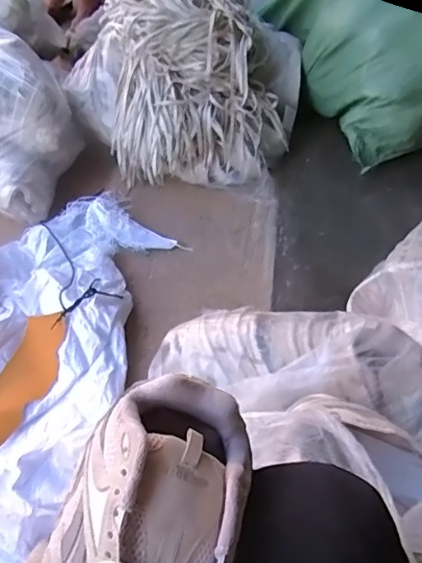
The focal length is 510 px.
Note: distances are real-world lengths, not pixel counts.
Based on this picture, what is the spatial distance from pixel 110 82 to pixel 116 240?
15.10 inches

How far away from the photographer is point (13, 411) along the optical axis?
32.24 inches

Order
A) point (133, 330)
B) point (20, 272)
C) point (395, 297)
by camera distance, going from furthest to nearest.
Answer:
point (20, 272) > point (133, 330) > point (395, 297)

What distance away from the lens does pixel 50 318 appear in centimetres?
91.6

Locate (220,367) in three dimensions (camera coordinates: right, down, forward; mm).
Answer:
(14, 127, 749)

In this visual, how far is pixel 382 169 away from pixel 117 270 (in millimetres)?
645

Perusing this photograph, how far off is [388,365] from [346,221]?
47.8 centimetres

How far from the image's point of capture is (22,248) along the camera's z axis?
1083 millimetres

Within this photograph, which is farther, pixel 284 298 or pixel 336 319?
pixel 284 298

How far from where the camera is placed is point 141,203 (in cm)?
117.5

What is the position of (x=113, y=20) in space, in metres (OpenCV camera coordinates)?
(-0.229, -0.613, 1.213)

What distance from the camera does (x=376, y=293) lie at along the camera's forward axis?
864mm

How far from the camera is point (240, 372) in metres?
0.733

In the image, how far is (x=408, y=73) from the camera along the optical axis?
1055mm

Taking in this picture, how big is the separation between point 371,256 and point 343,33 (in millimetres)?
497

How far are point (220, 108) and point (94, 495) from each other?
38.60 inches

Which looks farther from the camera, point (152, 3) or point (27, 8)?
point (27, 8)

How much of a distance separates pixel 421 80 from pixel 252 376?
0.722 m

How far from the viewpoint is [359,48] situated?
111.0cm

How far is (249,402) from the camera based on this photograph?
0.696 meters

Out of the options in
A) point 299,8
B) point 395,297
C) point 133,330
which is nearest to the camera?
point 395,297

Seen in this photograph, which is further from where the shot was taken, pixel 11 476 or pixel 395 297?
pixel 395 297

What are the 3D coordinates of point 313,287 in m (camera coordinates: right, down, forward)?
(0.192, 0.012, 0.976)
